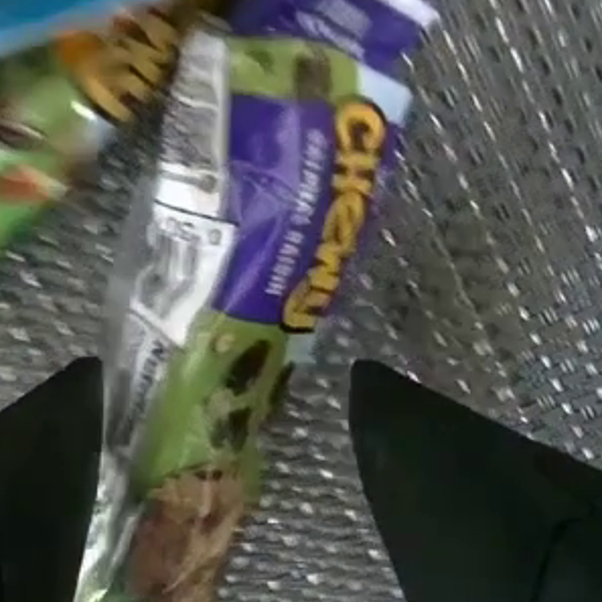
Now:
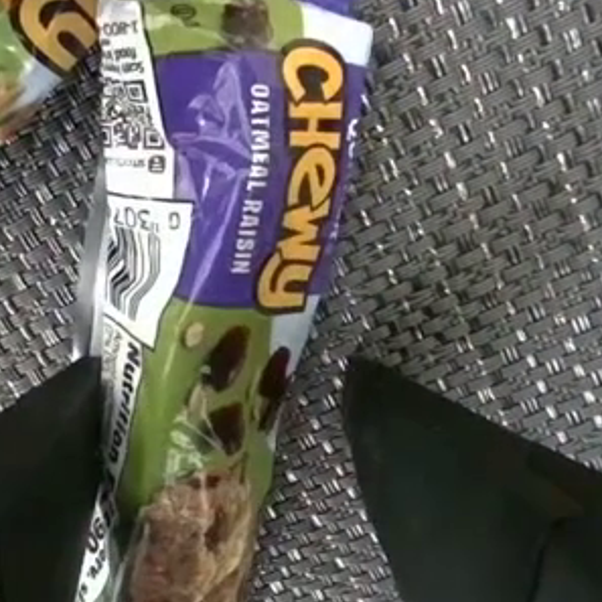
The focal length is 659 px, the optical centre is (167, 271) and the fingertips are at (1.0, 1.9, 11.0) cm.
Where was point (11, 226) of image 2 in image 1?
[61, 254]
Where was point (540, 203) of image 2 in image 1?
[548, 217]
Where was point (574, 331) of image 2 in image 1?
[586, 333]
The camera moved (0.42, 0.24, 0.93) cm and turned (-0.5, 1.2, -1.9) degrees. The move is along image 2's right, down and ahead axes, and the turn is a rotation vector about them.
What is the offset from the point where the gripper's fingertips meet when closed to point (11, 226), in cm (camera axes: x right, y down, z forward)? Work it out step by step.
Match in image 1: (61, 254)
Lens distortion: small
Corrected for the turn = (61, 254) rotated by (0.5, -1.2, 1.9) degrees = (47, 244)
Parallax in x = 47 - 11 = 36 px
Pixels from centre = 47 - 167 = -120 px
Depth = (focal length × move right - pixels from centre × move ahead) / parallax = (659 × 0.42 - (-120) × 0.93) / 36 = (276.78 - (-111.6)) / 36 = 388.38 / 36 = 10.8 cm
Right of the camera = (x - centre x) × depth / focal length = (11 - 167) × 10.8 / 659 = -2.6 cm
Down from the camera = (y - centre y) × depth / focal length = (226 - 271) × 10.8 / 659 = -0.7 cm
From the fingertips = (right, down, depth) - fingertips = (-2.6, -0.7, 10.8) - (1.0, 1.9, 11.0) = (-3.6, -2.6, -0.2) cm
Would closing now pinch that exact spot? no
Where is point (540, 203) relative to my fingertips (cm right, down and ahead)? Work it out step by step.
Match in image 1: (548, 217)
Lens distortion: small
Corrected for the turn = (548, 217) rotated by (0.5, -1.2, 1.9) degrees = (532, 224)
Parallax in y = 224 - 203 = 21 px
Pixels from centre = 224 - 271 = -47 px
Depth = (focal length × move down - pixels from centre × move ahead) / parallax = (659 × 0.24 - (-47) × 0.93) / 21 = (158.16 - (-43.71)) / 21 = 201.87 / 21 = 9.6 cm
Right of the camera = (x - centre x) × depth / focal length = (540 - 167) × 9.6 / 659 = 5.4 cm
Down from the camera = (y - centre y) × depth / focal length = (203 - 271) × 9.6 / 659 = -1.0 cm
From the fingertips = (right, down, depth) - fingertips = (5.4, -1.0, 9.6) - (1.0, 1.9, 11.0) = (4.4, -2.9, -1.4) cm
Would closing now pinch that exact spot? no
